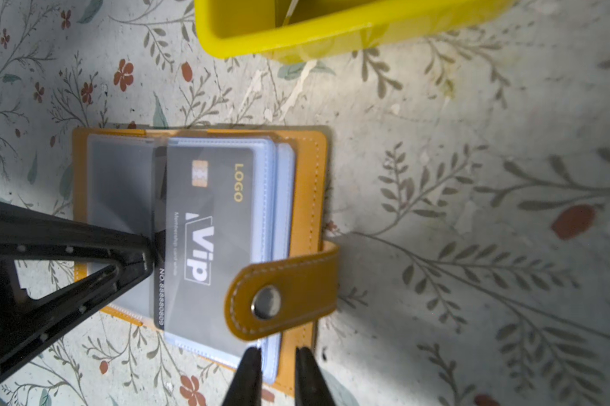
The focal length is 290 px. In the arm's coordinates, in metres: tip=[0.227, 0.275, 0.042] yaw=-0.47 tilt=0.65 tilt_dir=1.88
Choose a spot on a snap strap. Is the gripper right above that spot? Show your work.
Snap strap: pixel (282, 294)
Going straight down, the gripper lands at: (308, 327)
Offset right in the image ~ 0.006 m (measured in the arm's xy plane; from this camera angle, the point appears left of the landing spot)
Offset up in the image ~ 0.024 m
Image right, in the arm's axes = (cos(yaw), sin(yaw)) = (cos(-0.47), sin(-0.47)) = (0.892, -0.453)
Image up, in the arm's axes = (-sin(yaw), cos(yaw)) = (0.453, 0.892)
Move = offset right * image right + offset up * image up = 0.006 * (0.892, -0.453) + 0.024 * (0.453, 0.892) = (0.016, 0.019) m
New position = tip + move = (0.227, 0.275) + (0.016, 0.019) = (0.243, 0.294) m
Length of the move = sqrt(0.016**2 + 0.019**2) = 0.025 m
Lined up (within 0.02 m)? 0.025 >= 0.02, so no
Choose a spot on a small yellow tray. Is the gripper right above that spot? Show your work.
Small yellow tray: pixel (327, 26)
Going straight down, the gripper lands at: (308, 327)
Offset right in the image ~ 0.021 m
Offset up in the image ~ 0.090 m
Image right, in the arm's axes = (cos(yaw), sin(yaw)) = (cos(-0.47), sin(-0.47)) = (0.892, -0.453)
Image up, in the arm's axes = (-sin(yaw), cos(yaw)) = (0.453, 0.892)
Move = offset right * image right + offset up * image up = 0.021 * (0.892, -0.453) + 0.090 * (0.453, 0.892) = (0.060, 0.071) m
New position = tip + move = (0.227, 0.275) + (0.060, 0.071) = (0.287, 0.346) m
Length of the move = sqrt(0.060**2 + 0.071**2) = 0.093 m
Lined up (within 0.02 m)? 0.093 >= 0.02, so no
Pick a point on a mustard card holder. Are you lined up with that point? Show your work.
Mustard card holder: pixel (311, 196)
Going straight down, the gripper lands at: (308, 327)
Offset right in the image ~ 0.002 m
Offset up in the image ~ 0.051 m
Image right, in the arm's axes = (cos(yaw), sin(yaw)) = (cos(-0.47), sin(-0.47)) = (0.892, -0.453)
Image up, in the arm's axes = (-sin(yaw), cos(yaw)) = (0.453, 0.892)
Move = offset right * image right + offset up * image up = 0.002 * (0.892, -0.453) + 0.051 * (0.453, 0.892) = (0.025, 0.045) m
New position = tip + move = (0.227, 0.275) + (0.025, 0.045) = (0.252, 0.320) m
Length of the move = sqrt(0.025**2 + 0.045**2) = 0.051 m
Lined up (within 0.02 m)? 0.051 >= 0.02, so no
